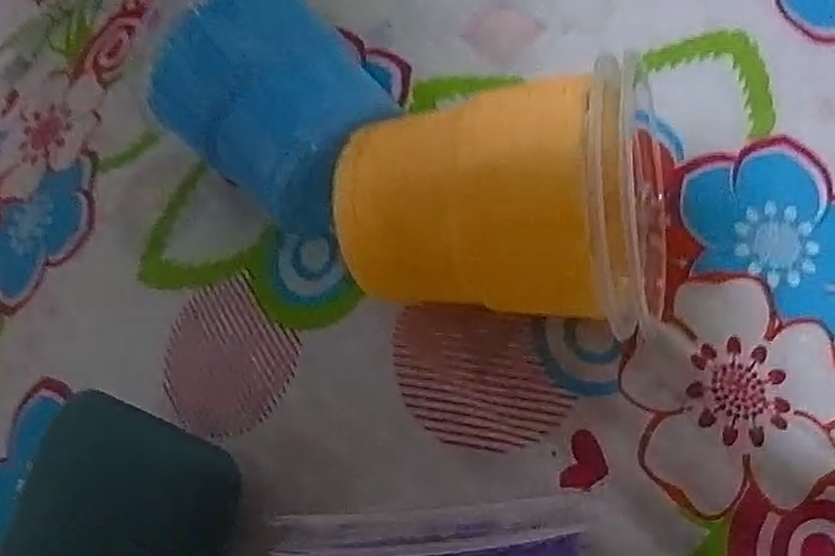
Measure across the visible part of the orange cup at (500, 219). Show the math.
Real span ≈ 5.7 cm
Edges: (484, 93), (512, 312)
Apparent span = sqrt((512 - 484)^2 + (312 - 93)^2) = 221 px
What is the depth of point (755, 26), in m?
0.246
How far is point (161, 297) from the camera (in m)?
0.241
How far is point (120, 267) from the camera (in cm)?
24.9
